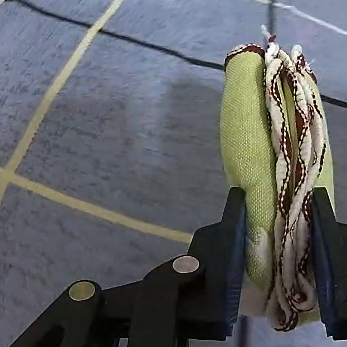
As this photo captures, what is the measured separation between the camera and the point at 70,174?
220 mm

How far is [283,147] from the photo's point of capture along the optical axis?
112 mm

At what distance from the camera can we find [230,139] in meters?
0.124

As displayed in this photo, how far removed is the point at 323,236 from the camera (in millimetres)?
86

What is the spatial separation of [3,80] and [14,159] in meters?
0.075

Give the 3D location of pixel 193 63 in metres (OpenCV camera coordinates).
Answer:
(0.016, -0.095, 0.290)

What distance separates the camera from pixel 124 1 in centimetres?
31.9

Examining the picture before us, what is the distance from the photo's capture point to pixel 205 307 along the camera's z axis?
7.6 centimetres

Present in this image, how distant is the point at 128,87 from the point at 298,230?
198mm

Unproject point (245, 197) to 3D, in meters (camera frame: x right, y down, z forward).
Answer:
(0.024, 0.008, 0.112)

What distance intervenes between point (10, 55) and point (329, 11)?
0.399 meters

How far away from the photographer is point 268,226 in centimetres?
10.6

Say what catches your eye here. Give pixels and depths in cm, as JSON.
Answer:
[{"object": "blue checked cover", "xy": [54, 128], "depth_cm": 23.5}, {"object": "folded green cloth", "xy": [248, 128], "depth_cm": 12.0}]

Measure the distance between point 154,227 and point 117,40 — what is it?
17.1cm

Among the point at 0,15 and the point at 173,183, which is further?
the point at 0,15

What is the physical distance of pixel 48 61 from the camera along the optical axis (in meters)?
0.262

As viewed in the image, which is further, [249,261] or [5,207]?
[5,207]
